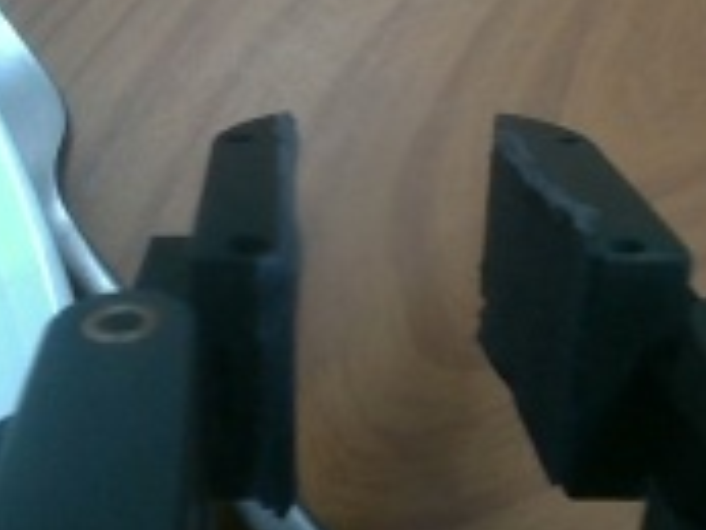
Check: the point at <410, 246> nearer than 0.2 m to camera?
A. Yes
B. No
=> A. Yes
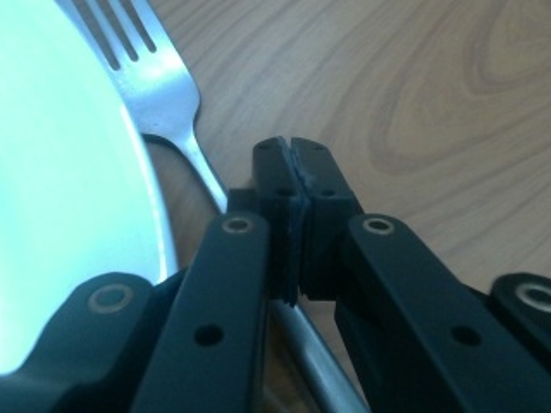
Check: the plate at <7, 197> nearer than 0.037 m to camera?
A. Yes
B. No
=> B. No
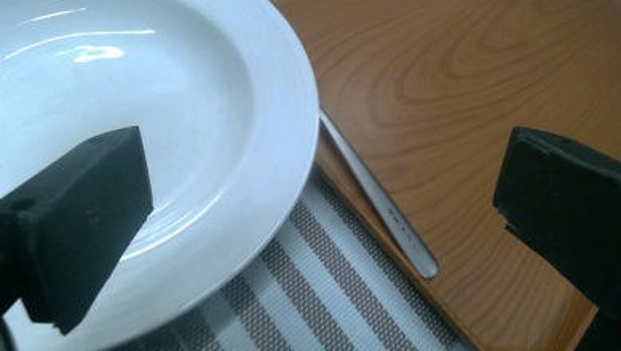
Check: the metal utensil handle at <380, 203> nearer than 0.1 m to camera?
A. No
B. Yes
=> A. No
